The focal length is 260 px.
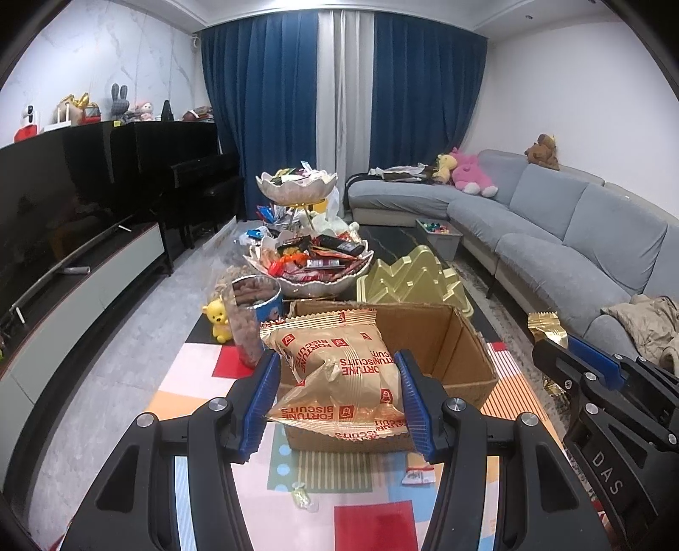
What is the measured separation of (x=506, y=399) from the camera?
35.6 cm

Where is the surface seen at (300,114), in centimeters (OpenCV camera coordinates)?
(-34.7, -165.3, 206.4)

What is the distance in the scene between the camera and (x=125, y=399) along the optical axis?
70.8cm

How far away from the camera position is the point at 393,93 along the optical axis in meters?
1.999

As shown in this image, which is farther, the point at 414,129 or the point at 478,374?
the point at 414,129

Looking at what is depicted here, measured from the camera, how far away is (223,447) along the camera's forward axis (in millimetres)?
61

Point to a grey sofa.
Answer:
[573,237]

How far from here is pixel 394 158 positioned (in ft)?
7.803

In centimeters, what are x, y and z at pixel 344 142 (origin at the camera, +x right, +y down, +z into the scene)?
(7.3, -140.8, 224.6)

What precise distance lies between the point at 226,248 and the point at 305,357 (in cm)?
53.9

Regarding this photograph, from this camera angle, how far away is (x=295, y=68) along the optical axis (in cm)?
182.2

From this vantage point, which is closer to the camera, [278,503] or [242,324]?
[278,503]

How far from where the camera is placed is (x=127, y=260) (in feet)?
3.537

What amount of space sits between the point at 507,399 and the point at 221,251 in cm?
65.6

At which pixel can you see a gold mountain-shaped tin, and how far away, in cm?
(412, 280), 41.2 cm

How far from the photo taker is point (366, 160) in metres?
2.406

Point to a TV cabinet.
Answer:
(77, 288)

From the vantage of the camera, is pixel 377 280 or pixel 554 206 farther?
pixel 554 206

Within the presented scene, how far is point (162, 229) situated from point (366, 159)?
6.498 feet

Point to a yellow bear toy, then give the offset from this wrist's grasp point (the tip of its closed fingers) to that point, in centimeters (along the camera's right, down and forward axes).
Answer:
(217, 318), offset (-22.9, 2.3, 33.0)

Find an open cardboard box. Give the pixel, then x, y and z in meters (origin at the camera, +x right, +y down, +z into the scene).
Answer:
[463,339], at (0.170, 0.070, 0.319)

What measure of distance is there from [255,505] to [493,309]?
139.5cm
